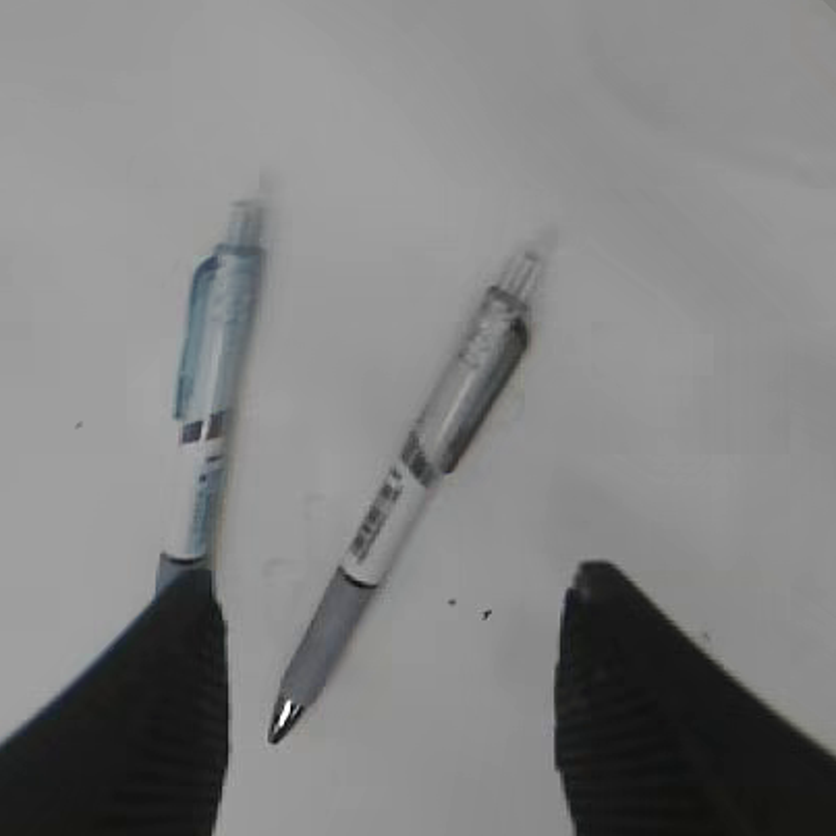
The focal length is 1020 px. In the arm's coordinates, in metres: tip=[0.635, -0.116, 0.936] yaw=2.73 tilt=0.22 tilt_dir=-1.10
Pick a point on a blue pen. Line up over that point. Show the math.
Blue pen: pixel (212, 411)
Where the gripper would land: (469, 327)
Error right in the image ≈ -0.066 m
Error up in the image ≈ -0.023 m
Image right, in the arm's axes = (cos(yaw), sin(yaw)) = (cos(2.73), sin(2.73)) = (-0.916, 0.400)
Image up, in the arm's axes = (-sin(yaw), cos(yaw)) = (-0.400, -0.916)
Move = error right × image right + error up × image up = -0.066 × (-0.916, 0.400) + (-0.023) × (-0.400, -0.916) = (0.070, -0.005) m
Goal = tip + move = (0.635, -0.116) + (0.070, -0.005) = (0.705, -0.121) m
Distance to move = √(0.070² + (-0.005)²) = 0.070 m
Lined up already (within 0.02 m)? 0.070 ≥ 0.02, so no
